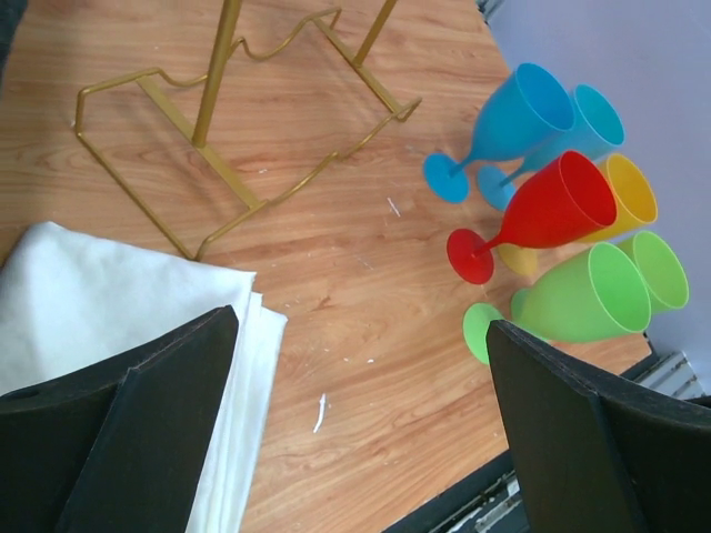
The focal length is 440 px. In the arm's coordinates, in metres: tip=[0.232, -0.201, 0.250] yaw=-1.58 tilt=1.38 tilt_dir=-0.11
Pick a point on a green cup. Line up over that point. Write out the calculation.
Green cup: pixel (656, 260)
Where the gripper would land: (219, 417)
Gap right in the picture ≈ 0.379 m
Gap up in the picture ≈ 0.169 m
Picture right, in the arm's axes = (cos(yaw), sin(yaw)) = (cos(-1.58), sin(-1.58)) = (-0.009, -1.000)
Picture up, in the arm's axes = (-sin(yaw), cos(yaw)) = (1.000, -0.009)
Move = gap right · picture right + gap up · picture up = 0.379 · (-0.009, -1.000) + 0.169 · (1.000, -0.009) = (0.166, -0.381) m
Target = tip + move = (0.232, -0.201) + (0.166, -0.381) = (0.398, -0.582) m
Distance to move = √(0.166² + (-0.381)²) = 0.416 m
Lined up already (within 0.02 m)? 0.416 ≥ 0.02, so no
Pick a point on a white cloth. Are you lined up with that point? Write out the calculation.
White cloth: pixel (84, 299)
Where the gripper would land: (219, 417)
Gap right in the picture ≈ -0.112 m
Gap up in the picture ≈ 0.068 m
Picture right, in the arm's axes = (cos(yaw), sin(yaw)) = (cos(-1.58), sin(-1.58)) = (-0.009, -1.000)
Picture up, in the arm's axes = (-sin(yaw), cos(yaw)) = (1.000, -0.009)
Move = gap right · picture right + gap up · picture up = -0.112 · (-0.009, -1.000) + 0.068 · (1.000, -0.009) = (0.069, 0.111) m
Target = tip + move = (0.232, -0.201) + (0.069, 0.111) = (0.301, -0.090) m
Distance to move = √(0.069² + 0.111²) = 0.131 m
Lined up (within 0.02 m)? 0.131 ≥ 0.02, so no
